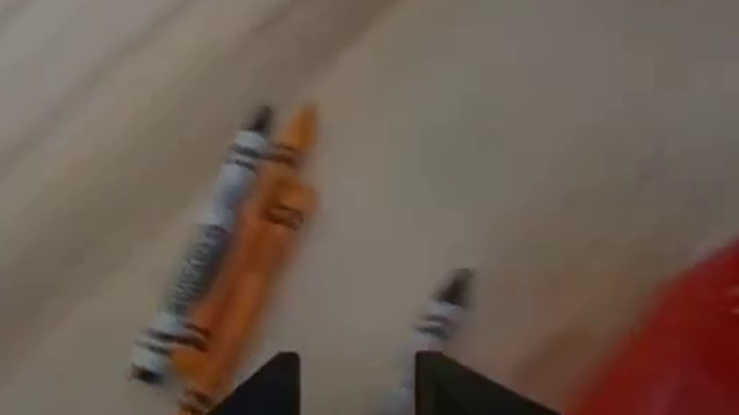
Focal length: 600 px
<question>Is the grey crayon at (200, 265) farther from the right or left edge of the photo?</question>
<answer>right</answer>
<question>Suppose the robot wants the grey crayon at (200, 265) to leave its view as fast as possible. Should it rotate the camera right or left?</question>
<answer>right</answer>
